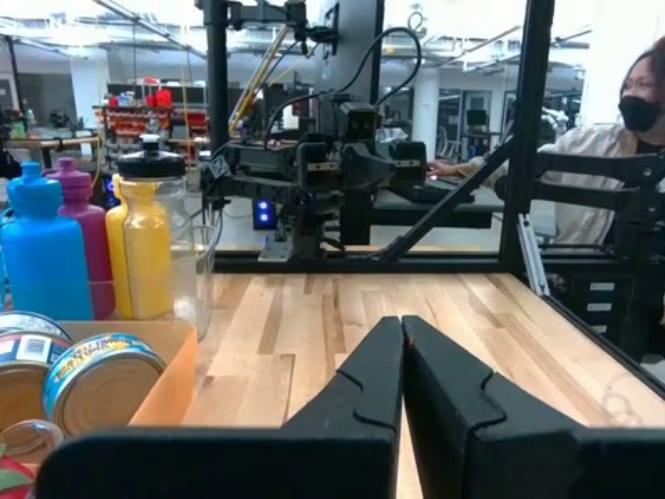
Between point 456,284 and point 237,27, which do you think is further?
point 237,27

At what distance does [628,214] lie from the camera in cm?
75.7

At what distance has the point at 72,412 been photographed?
0.330m

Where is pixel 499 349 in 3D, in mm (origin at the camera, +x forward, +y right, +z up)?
(509, 195, -117)

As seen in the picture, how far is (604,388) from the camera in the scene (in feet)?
1.410

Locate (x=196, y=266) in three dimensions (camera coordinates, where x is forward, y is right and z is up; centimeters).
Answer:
(54.5, -16.1, -2.1)

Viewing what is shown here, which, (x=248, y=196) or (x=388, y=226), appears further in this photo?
(x=388, y=226)

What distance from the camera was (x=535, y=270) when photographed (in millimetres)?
708

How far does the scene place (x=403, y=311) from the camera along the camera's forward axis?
623 mm

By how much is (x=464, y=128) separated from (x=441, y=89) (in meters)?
0.461

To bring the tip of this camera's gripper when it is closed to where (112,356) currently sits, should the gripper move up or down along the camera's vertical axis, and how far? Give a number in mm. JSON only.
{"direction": "down", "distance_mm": 59}

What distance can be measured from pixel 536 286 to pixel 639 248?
9.98 inches

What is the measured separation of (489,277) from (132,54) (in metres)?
5.084

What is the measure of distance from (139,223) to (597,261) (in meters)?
0.753

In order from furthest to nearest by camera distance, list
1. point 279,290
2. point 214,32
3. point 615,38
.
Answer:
point 615,38 → point 214,32 → point 279,290

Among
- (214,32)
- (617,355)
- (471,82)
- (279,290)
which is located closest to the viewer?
(617,355)

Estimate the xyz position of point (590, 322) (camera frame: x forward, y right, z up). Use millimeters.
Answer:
(802, 482, -136)

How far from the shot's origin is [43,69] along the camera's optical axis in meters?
4.798

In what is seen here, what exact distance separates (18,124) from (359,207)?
15.805 feet

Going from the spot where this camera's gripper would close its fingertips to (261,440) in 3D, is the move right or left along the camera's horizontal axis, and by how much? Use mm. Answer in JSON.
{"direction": "left", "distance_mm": 23}

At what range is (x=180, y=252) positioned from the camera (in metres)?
0.539

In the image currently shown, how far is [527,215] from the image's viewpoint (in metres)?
0.755

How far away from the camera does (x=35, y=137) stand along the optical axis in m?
4.575

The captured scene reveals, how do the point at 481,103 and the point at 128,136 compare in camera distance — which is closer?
the point at 481,103

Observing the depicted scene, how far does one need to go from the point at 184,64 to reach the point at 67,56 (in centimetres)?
124.0

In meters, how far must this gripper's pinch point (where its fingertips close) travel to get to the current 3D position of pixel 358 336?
0.447

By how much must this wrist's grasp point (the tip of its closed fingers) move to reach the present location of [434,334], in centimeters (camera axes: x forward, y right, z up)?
(-1.7, 0.4, 0.2)
